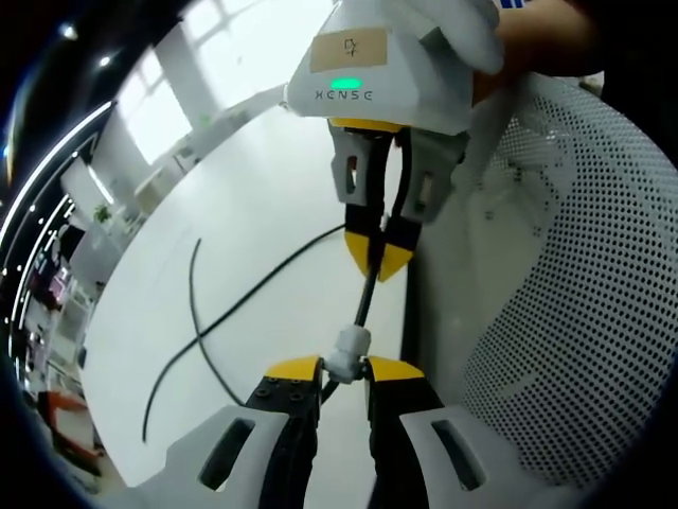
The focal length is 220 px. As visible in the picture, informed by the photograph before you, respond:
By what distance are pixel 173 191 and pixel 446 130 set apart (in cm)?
131.2

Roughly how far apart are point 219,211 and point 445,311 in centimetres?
55.0

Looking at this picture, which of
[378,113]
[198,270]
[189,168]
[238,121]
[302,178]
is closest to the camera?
[378,113]

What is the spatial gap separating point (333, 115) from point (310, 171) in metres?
0.455

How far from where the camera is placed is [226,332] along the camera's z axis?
0.272m

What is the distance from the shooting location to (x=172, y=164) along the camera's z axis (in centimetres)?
249.4

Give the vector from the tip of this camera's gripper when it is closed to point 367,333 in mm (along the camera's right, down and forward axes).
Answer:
(10, -15, 4)

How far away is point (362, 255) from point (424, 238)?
146 millimetres

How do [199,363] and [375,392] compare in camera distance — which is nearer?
[375,392]

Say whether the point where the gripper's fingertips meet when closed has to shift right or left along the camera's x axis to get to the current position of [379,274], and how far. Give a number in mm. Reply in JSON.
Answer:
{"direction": "right", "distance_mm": 25}

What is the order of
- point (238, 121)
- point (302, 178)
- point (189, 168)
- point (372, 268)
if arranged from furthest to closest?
point (189, 168), point (238, 121), point (302, 178), point (372, 268)

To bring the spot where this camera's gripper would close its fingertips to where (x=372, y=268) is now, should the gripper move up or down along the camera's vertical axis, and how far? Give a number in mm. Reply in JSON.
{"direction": "up", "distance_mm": 49}

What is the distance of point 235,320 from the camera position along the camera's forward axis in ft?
0.923

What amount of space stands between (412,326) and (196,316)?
33.0cm

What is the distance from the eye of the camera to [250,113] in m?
2.196

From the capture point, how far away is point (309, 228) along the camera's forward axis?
1.176 feet

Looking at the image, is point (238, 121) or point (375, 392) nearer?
point (375, 392)

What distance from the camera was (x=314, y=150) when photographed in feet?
1.901

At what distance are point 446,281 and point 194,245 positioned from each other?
52.0 centimetres

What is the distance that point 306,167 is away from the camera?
51.4 cm

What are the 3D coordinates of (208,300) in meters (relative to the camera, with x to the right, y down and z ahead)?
(-0.224, 0.074, 0.321)

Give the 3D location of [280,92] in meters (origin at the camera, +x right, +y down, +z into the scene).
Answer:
(-0.716, -1.888, 2.012)

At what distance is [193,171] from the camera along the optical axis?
3.329 ft

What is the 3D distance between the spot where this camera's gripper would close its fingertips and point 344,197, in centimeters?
10.2

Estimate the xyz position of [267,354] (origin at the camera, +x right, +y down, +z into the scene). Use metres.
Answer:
(-0.089, 0.117, 0.237)

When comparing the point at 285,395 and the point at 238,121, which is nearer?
the point at 285,395

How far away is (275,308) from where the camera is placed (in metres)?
0.278
